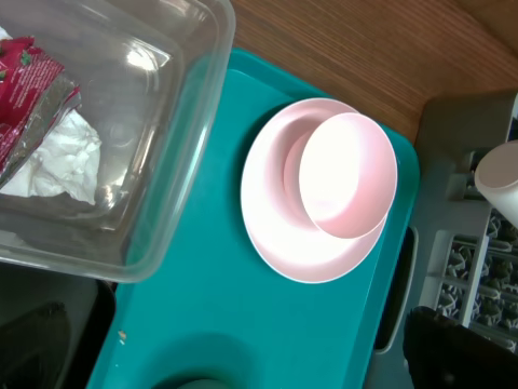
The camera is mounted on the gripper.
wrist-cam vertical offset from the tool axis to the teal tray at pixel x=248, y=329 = 20.6 cm down.
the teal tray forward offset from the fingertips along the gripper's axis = 19.0 cm.
